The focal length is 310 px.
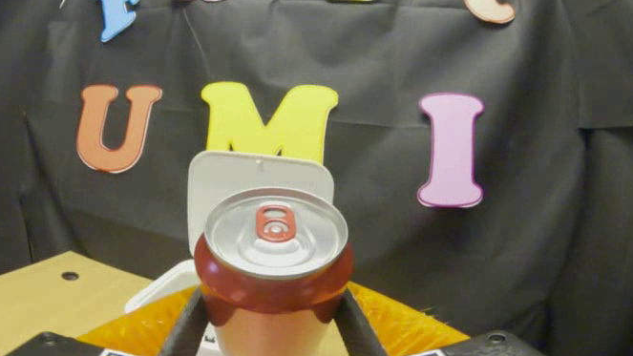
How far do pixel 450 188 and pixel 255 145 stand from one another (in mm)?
487

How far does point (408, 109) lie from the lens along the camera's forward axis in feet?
2.289

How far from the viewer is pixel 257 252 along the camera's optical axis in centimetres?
10.5

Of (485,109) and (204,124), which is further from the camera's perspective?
(204,124)

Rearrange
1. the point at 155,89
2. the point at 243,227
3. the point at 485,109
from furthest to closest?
the point at 155,89
the point at 485,109
the point at 243,227

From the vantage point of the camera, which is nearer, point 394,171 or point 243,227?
point 243,227

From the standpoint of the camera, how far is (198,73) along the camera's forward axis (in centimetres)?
73.0

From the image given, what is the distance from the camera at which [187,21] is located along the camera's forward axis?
723 mm

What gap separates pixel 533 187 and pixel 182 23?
111.7cm

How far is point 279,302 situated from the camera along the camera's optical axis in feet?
0.326

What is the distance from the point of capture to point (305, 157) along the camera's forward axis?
0.726 m

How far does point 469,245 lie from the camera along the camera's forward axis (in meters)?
0.707

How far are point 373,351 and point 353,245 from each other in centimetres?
66.5

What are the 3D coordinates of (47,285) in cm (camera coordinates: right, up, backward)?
(-71.7, -37.1, -54.0)

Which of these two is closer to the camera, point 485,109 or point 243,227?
point 243,227

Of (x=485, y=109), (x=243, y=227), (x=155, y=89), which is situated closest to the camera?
(x=243, y=227)

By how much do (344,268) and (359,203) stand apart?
614mm

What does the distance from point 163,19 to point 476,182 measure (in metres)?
1.021

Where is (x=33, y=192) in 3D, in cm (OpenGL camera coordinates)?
(-98.8, -9.0, -73.1)

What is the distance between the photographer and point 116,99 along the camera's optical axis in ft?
2.432

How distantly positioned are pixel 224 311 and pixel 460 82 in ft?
2.491

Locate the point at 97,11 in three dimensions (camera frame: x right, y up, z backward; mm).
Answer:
(-769, 671, -722)

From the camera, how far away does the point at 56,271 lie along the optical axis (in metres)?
0.632
